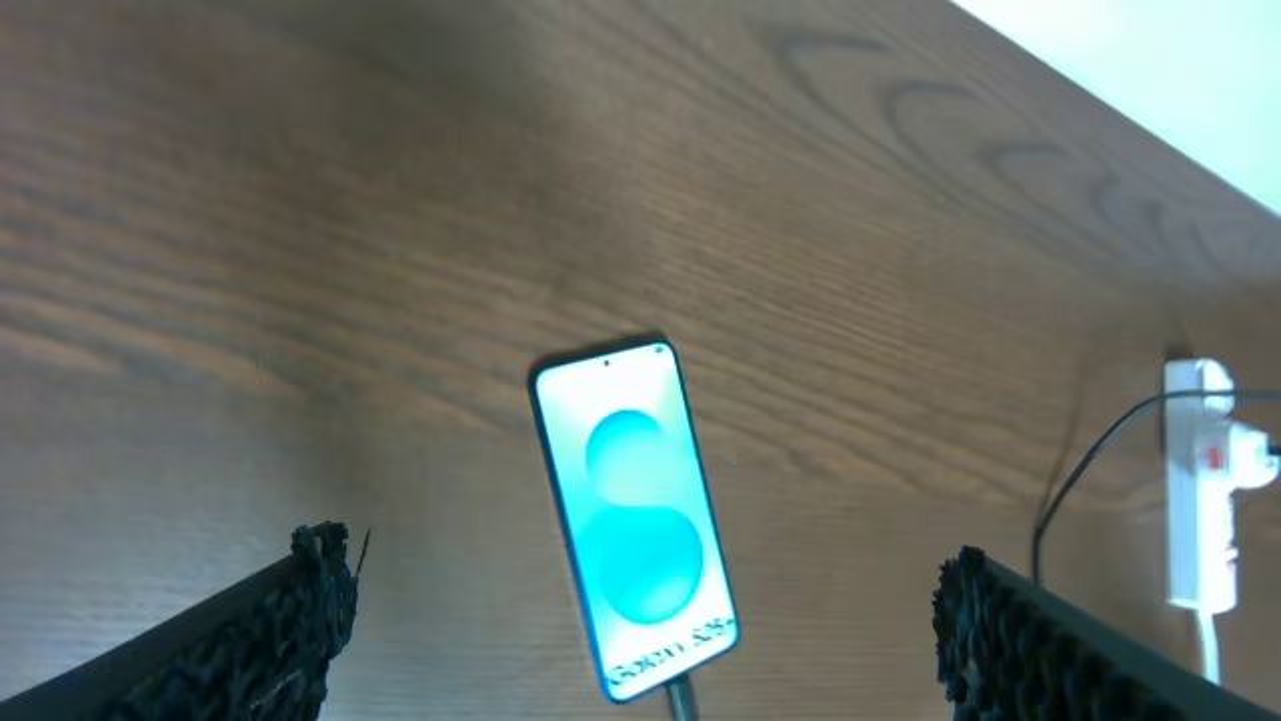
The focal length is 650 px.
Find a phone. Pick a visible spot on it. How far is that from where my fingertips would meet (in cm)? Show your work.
Where the fingertips would meet: at (639, 592), depth ~ 9.5 cm
Phone: at (607, 389), depth ~ 30.2 cm
Ahead = object depth - fingertip depth = 30.2 - 9.5 = 20.7 cm
Right of the fingertips ~ -1.7 cm
Down from the fingertips ~ -2.1 cm
Total distance = sqrt(ahead**2 + right**2 + down**2) = sqrt(20.7**2 + (-1.7)**2 + (-2.1)**2) = 20.9 cm
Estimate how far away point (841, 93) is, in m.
0.40
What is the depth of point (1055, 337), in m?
0.49
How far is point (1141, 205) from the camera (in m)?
0.57
